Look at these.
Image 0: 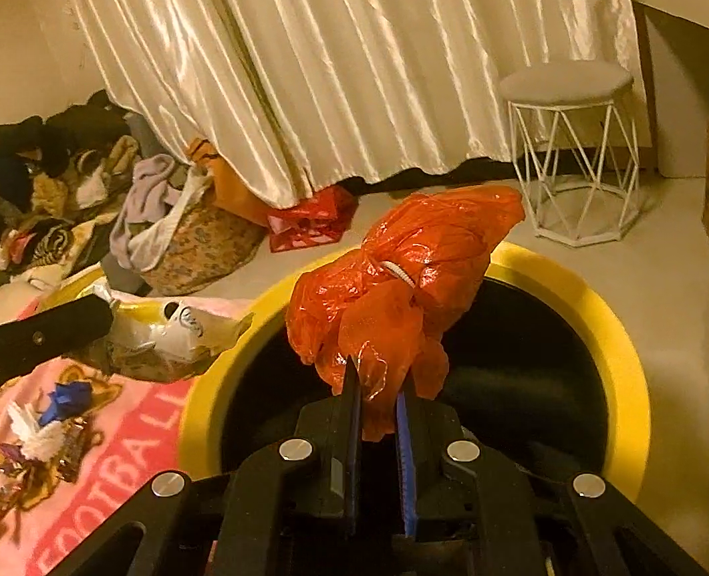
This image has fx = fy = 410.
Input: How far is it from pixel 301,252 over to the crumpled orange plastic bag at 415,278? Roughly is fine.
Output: ~56 inches
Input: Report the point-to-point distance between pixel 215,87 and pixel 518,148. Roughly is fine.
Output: ~43 inches
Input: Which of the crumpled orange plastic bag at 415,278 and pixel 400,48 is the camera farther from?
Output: Pixel 400,48
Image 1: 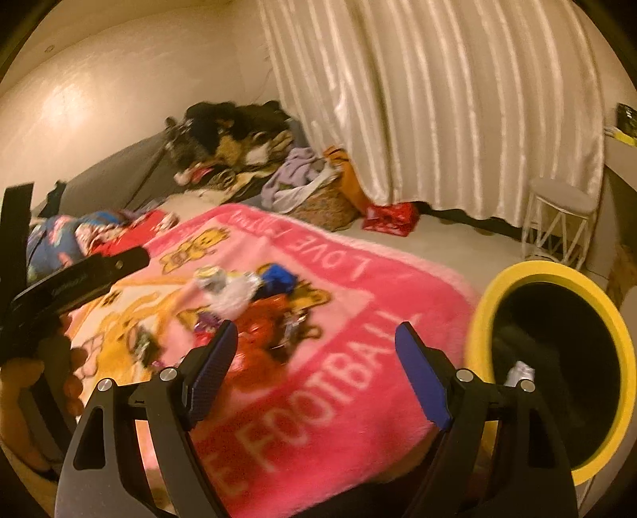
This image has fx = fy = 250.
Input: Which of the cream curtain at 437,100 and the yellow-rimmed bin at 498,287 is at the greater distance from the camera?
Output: The cream curtain
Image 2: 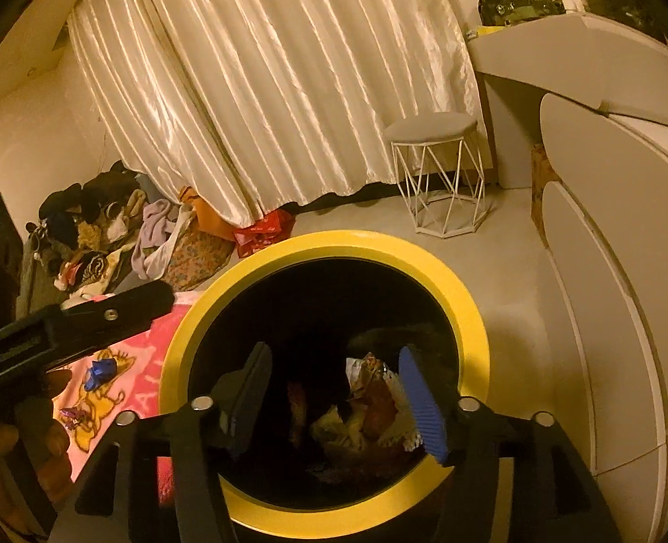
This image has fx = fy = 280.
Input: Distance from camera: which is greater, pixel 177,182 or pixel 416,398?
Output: Pixel 177,182
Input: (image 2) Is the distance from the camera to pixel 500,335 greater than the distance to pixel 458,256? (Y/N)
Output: N
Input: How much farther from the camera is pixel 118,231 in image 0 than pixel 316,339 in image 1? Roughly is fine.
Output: 47 inches
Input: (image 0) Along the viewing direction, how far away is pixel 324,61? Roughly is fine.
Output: ~48 inches
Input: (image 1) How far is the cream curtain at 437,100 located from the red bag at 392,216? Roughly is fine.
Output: ~30 inches
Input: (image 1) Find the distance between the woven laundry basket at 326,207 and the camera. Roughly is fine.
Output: ~58 inches
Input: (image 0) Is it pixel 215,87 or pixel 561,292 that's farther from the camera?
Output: Pixel 215,87
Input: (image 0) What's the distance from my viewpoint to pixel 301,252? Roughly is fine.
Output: ~61 inches
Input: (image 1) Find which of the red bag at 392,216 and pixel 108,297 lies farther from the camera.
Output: The red bag at 392,216
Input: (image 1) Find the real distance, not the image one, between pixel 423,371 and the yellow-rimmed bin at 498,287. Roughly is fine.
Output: ~8 inches
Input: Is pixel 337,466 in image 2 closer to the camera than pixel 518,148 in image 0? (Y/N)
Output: Y
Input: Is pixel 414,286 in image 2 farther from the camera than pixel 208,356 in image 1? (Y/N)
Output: Y
